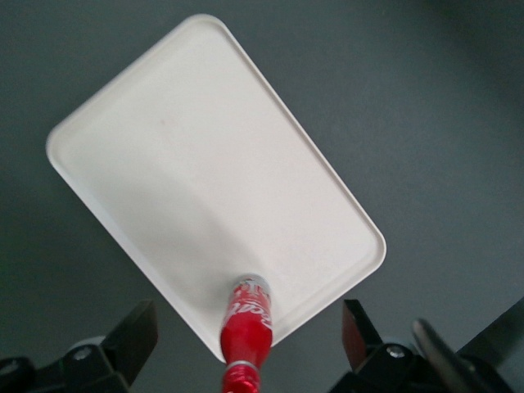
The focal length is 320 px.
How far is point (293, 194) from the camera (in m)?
0.381
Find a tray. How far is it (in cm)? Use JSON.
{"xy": [188, 157], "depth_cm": 37.2}
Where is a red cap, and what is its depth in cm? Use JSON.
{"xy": [241, 378], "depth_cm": 21.4}
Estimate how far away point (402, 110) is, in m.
0.380
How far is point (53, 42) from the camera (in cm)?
35.5
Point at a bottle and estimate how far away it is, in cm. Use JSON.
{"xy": [246, 335], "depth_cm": 25.7}
